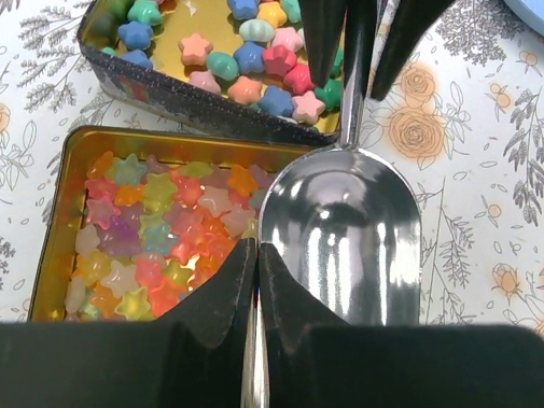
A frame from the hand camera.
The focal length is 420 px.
farther from lens, point 200,385 or point 532,196 - Point 532,196.
farther from lens, point 342,182 or point 426,85 - Point 426,85.
farther from lens, point 404,278 or point 269,118 - Point 269,118.
point 171,18 camera depth - 30.9 cm.
